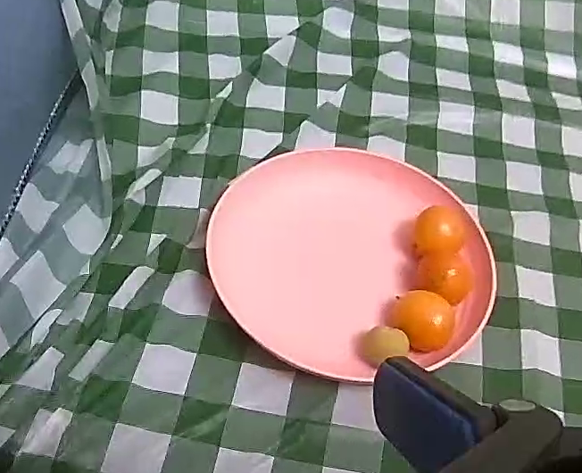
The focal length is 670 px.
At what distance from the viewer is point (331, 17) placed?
25.08 inches

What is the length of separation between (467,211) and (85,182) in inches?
10.90

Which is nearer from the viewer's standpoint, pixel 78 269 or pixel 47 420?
pixel 47 420

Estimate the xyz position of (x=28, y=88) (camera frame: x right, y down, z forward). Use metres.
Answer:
(-0.180, -0.103, 0.426)

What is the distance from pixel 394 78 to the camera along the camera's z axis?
23.68 inches

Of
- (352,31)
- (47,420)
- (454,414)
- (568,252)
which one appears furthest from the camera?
(352,31)

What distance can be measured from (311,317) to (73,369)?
0.153 meters

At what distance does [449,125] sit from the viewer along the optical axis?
57.2cm

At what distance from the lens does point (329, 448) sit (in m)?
0.373

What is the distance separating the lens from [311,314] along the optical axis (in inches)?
16.83

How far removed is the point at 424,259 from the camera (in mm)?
441

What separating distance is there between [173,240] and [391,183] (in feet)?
0.555

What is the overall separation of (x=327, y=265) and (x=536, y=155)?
0.777ft

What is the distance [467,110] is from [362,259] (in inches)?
8.19

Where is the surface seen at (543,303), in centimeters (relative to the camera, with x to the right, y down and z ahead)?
(18.4, 4.9, 45.5)

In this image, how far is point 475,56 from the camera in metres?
0.633

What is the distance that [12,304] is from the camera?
36.3 centimetres

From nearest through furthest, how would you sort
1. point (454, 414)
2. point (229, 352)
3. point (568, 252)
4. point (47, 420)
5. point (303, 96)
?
point (454, 414) → point (47, 420) → point (229, 352) → point (568, 252) → point (303, 96)

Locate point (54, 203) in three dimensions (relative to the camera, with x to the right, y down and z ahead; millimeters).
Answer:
(-163, -23, 438)

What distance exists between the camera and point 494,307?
0.448 metres

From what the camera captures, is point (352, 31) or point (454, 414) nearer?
point (454, 414)

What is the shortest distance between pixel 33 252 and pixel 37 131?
108 mm

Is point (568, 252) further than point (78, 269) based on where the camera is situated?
Yes
